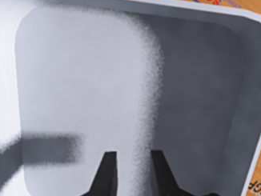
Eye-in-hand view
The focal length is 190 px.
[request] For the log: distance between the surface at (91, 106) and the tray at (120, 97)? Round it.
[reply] Approx. 0.02 meters.
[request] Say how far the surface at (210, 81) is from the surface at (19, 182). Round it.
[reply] Approx. 0.16 meters.
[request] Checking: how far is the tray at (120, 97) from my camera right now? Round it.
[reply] Approx. 0.13 meters.
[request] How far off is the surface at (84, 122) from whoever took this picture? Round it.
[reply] Approx. 0.14 meters.
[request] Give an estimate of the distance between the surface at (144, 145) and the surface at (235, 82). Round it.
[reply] Approx. 0.08 meters.
